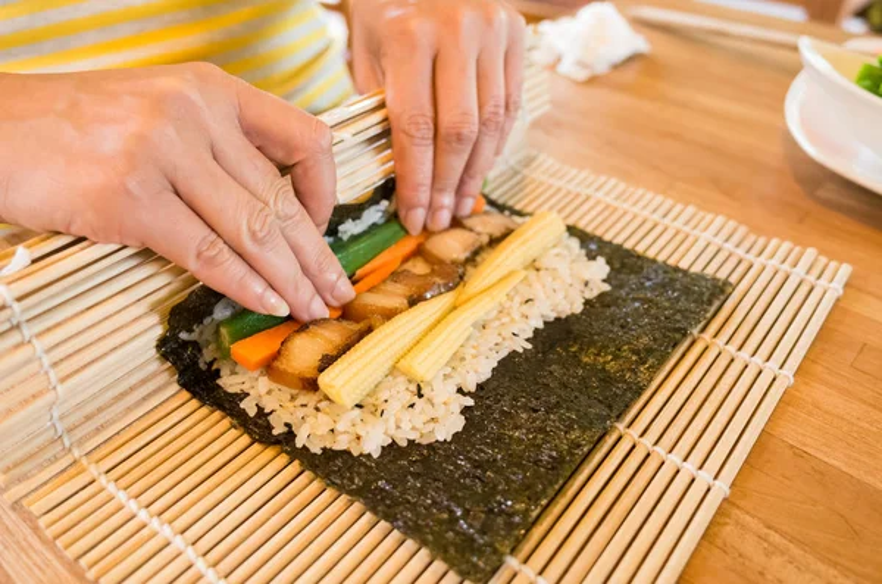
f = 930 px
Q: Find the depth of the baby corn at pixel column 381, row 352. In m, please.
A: The baby corn at pixel column 381, row 352 sits about 0.370 meters away.
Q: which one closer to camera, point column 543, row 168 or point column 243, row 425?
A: Point column 243, row 425 is nearer the lens.
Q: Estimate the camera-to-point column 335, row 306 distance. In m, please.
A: Point column 335, row 306 sits about 0.399 meters away.
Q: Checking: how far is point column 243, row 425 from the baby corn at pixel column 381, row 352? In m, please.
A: The distance is about 0.060 meters.
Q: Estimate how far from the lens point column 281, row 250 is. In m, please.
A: Around 0.354 meters.
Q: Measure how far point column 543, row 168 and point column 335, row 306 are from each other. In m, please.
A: Roughly 0.184 meters in a straight line.
